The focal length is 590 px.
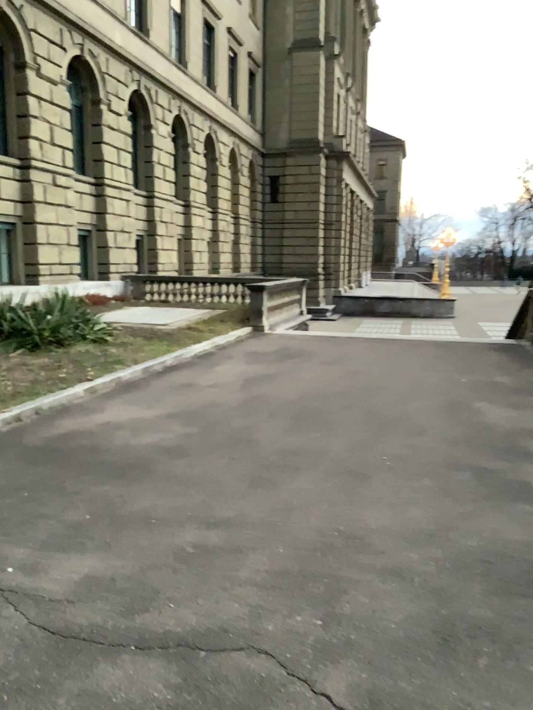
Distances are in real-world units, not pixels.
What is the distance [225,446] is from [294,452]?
58cm

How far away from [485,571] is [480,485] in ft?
4.16

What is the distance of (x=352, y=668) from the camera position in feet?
7.58

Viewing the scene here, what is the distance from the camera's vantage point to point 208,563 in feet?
9.98

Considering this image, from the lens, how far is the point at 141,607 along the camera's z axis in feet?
8.66

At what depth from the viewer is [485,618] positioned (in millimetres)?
2680

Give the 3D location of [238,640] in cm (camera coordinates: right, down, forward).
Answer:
(-11, 122, 245)

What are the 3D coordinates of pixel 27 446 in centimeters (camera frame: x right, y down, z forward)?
(-192, 80, 478)

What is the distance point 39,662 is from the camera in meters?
2.26

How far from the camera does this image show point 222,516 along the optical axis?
361 cm

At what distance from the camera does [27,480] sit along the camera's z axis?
160 inches

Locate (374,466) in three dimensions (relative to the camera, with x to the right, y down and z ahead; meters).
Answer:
(0.86, 0.93, 4.63)

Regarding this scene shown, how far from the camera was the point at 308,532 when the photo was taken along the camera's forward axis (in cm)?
345

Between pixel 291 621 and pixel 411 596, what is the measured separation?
2.06 ft

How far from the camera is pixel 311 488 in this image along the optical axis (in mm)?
4133

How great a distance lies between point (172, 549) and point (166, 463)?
133 centimetres
